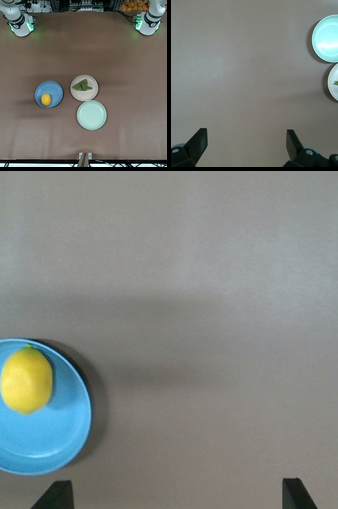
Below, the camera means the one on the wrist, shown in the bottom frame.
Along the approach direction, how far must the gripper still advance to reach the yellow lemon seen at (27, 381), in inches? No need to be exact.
11
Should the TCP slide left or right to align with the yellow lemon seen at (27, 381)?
left
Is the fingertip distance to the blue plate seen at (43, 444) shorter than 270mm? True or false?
false
